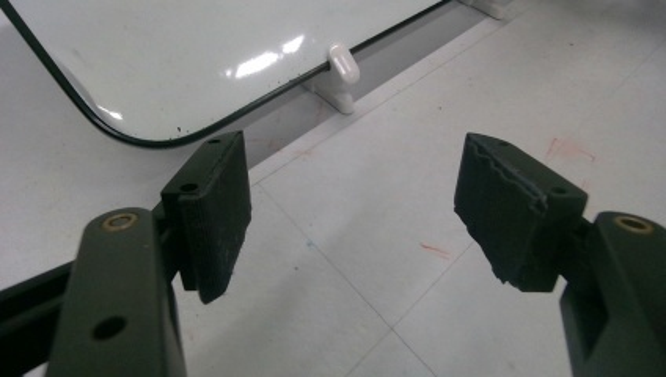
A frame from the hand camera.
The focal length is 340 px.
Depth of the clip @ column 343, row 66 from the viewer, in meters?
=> Looks like 0.177 m.
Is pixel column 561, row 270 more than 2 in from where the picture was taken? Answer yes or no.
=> yes
